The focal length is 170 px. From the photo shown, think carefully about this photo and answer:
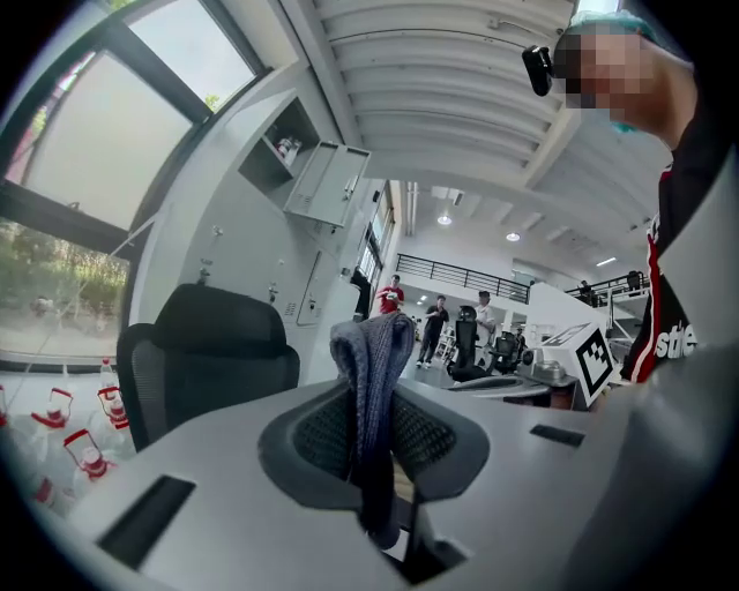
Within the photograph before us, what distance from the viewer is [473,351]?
177.6 centimetres

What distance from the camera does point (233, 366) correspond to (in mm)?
412

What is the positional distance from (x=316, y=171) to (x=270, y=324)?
0.68 meters

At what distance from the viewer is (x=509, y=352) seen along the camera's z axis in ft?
10.63

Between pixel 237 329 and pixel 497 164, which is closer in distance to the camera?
pixel 237 329

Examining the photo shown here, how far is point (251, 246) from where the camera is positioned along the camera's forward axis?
0.53 meters

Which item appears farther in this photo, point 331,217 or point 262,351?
point 331,217

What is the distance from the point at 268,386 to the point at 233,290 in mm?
339

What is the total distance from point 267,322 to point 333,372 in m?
1.20

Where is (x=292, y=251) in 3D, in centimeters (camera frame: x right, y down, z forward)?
(-35.3, -19.2, 75.5)

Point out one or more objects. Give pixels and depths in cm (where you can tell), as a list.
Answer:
- cloth (373, 393): 8.0 cm
- chair (208, 345)

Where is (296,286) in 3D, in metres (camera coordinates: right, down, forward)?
(-0.372, -0.031, 0.849)

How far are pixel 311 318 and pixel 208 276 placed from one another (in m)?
0.69

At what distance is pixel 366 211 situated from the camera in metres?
2.84

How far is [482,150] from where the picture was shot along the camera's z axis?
1364 mm

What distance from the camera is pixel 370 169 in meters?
1.86

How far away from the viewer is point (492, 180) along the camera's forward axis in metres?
1.43

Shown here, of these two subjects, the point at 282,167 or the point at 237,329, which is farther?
the point at 282,167
